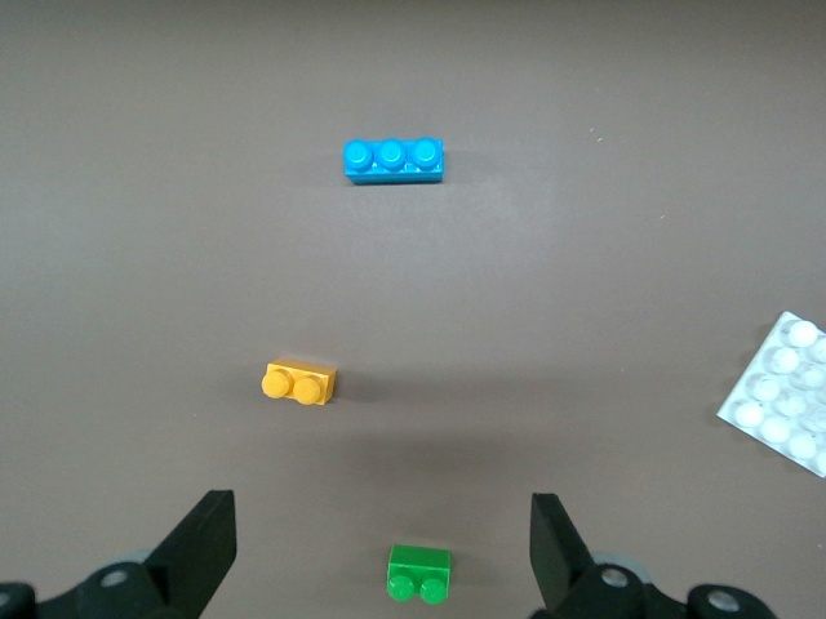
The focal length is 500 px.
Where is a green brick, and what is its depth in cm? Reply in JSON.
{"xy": [420, 573], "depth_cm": 49.9}
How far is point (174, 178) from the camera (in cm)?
51.9
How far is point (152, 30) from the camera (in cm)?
50.9
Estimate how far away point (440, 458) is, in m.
0.532
